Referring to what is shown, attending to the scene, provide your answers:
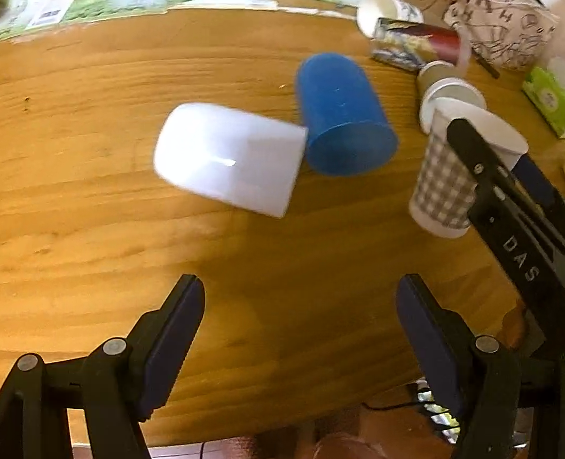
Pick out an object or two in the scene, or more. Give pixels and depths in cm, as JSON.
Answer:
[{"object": "blue cup", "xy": [342, 115], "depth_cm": 21.2}, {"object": "desk", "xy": [30, 222], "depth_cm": 18.8}, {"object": "checked paper cup", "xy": [446, 184], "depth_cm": 18.5}, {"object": "white cup", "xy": [227, 160], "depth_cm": 18.6}]

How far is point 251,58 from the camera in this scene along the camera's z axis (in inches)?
12.21

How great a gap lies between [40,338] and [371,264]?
0.765 ft

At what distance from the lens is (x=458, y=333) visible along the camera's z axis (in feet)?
0.26

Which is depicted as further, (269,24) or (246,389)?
(269,24)

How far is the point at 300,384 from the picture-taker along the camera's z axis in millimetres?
184

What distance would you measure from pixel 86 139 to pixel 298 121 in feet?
0.61

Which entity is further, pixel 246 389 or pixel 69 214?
pixel 69 214

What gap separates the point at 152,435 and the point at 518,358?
18.3 centimetres

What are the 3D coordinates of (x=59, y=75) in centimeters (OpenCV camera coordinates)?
(-23.3, -14.9, 25.1)

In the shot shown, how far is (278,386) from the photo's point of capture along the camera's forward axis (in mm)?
181

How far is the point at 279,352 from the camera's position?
19.1 cm

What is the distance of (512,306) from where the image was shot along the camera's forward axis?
0.24 meters

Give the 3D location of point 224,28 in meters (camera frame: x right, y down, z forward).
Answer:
(-0.072, -0.235, 0.330)

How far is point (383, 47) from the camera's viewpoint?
0.33 meters

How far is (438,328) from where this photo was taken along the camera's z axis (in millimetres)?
83

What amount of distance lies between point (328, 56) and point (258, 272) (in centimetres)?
18.7

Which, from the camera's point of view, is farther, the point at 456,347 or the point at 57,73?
the point at 57,73
